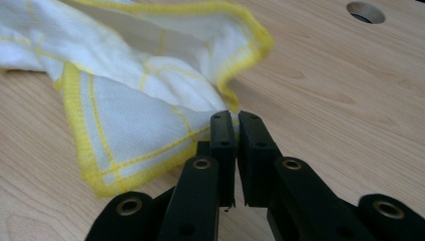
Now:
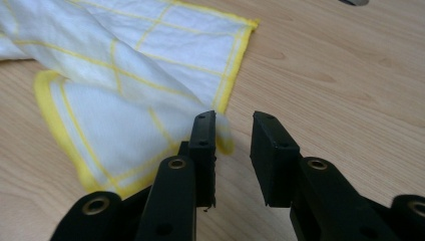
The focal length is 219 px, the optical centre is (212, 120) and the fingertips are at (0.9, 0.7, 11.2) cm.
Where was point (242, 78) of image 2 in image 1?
[260, 98]
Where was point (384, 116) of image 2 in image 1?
[407, 141]
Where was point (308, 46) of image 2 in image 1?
[326, 65]
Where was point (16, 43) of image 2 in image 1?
[35, 52]
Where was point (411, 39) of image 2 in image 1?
out of view
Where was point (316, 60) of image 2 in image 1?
[335, 80]
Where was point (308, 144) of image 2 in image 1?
[330, 169]
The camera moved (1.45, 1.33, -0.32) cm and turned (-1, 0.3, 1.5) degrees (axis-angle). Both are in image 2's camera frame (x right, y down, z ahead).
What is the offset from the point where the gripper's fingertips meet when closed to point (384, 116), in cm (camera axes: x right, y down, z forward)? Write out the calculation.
In image 1: (407, 141)
Lens distortion: small
Corrected for the turn = (407, 141) rotated by (1, -0.3, -1.5) degrees = (405, 132)
Shift in x = 405 − 384 = 21 px
Pixels from centre = 405 − 212 = 193 px
Depth = (focal length × move right − pixels from centre × move ahead) ÷ shift = (219 × 1.45 − 193 × (-0.32)) ÷ 21 = (317.55 − (-61.76)) ÷ 21 = 379.31 ÷ 21 = 18.1 cm
Right of the camera ≈ 14.4 cm
Down from the camera ≈ -0.3 cm
From the fingertips = (right, down, depth) − fingertips = (14.4, -0.3, 18.1) − (0.9, 0.7, 11.2) = (13.5, -1.0, 6.9) cm
Between the fingers? no
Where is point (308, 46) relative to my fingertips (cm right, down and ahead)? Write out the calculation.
In image 1: (326, 65)
Lens distortion: small
Corrected for the turn = (326, 65) rotated by (1, -0.3, -1.5) degrees = (324, 58)
Shift in x = 324 − 308 = 16 px
Pixels from centre = 324 − 212 = 112 px
Depth = (focal length × move right − pixels from centre × move ahead) ÷ shift = (219 × 1.45 − 112 × (-0.32)) ÷ 16 = (317.55 − (-35.84)) ÷ 16 = 353.39 ÷ 16 = 22.1 cm
Right of the camera = (x − centre x) × depth ÷ focal length = (308 − 212) × 22.1 ÷ 219 = 9.7 cm
Down from the camera = (y − centre y) × depth ÷ focal length = (46 − 120) × 22.1 ÷ 219 = -7.5 cm
From the fingertips = (right, down, depth) − fingertips = (9.7, -7.5, 22.1) − (0.9, 0.7, 11.2) = (8.8, -8.2, 10.9) cm
Between the fingers? no
